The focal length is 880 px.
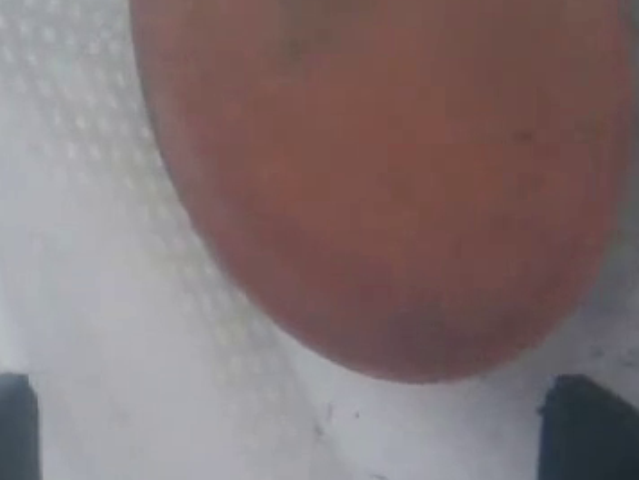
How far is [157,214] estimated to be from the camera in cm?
22.9

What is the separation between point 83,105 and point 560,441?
0.16 metres

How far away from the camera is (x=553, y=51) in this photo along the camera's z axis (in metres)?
0.16

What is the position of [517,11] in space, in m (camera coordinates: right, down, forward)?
(0.036, -0.041, 0.161)

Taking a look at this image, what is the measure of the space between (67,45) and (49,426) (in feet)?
0.38

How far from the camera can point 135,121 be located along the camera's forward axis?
238mm

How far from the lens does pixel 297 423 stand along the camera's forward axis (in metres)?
0.23

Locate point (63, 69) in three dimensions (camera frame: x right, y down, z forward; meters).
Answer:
(-0.068, -0.045, 0.232)

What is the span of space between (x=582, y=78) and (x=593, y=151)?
0.01 m

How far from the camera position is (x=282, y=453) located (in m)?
0.23

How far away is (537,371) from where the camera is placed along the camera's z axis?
0.22 m

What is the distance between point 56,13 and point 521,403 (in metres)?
0.16

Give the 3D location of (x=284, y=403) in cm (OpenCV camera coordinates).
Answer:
(-0.9, 4.3, 23.4)

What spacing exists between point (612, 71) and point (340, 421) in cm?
12.4

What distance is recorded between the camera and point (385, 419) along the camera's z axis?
0.772 feet

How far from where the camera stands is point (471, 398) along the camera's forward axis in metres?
0.22

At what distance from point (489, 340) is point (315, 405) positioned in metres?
0.08

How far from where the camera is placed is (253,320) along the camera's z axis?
23.9 centimetres
